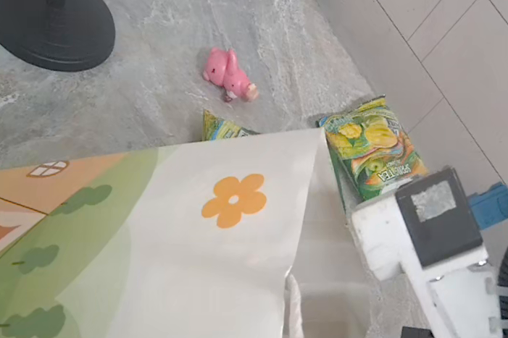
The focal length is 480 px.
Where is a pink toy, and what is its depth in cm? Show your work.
Pixel: (224, 74)
Edge pixels: (211, 52), (239, 96)
Span in pixels = √((239 − 211)² + (96 − 52)²) = 52 px
Real span ≈ 5.7 cm
Distance from the camera = focal length × real span ÷ span in pixels = 480 × 5.7 ÷ 52 = 52.6 cm
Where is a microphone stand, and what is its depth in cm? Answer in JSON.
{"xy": [50, 19], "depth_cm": 46.6}
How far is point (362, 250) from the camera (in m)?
0.209
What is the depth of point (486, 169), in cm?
67.7
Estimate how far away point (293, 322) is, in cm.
13.8
